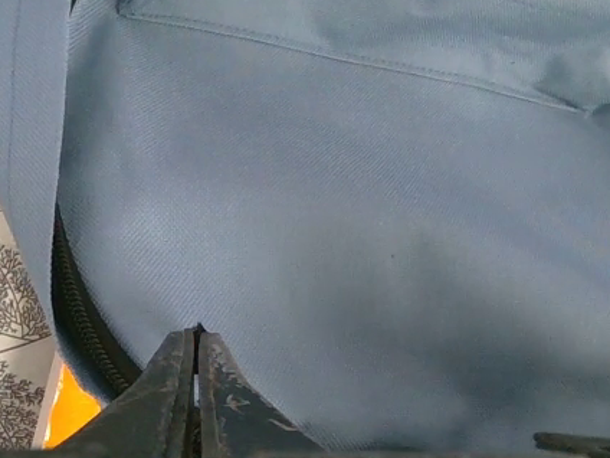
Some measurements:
What is the distance between the camera and the point at [235, 389]? A rough figure will do.

101 mm

Quick one: how much further out is the point at [497, 127] than the point at [28, 403]? A rough figure will do.

38 mm

the point at [287, 311] vs the point at [484, 232], which is further away

The point at [484, 232]

In three-dimensional space, how far apart are the point at [497, 127] and the point at [426, 42]? A rough figure will do.

48 mm

How much distance separates the camera from the point at [471, 198]? A rough figure will do.

257 mm

Give me the range from the camera to the point at [426, 42]. A rough figure will do.

268 mm

For the log: distance between the point at [471, 198] and the point at [484, 232]? A rough figure will do.

18 mm

The point at [287, 311] and the point at [235, 389]: distance? A rough figure will do.

102 mm

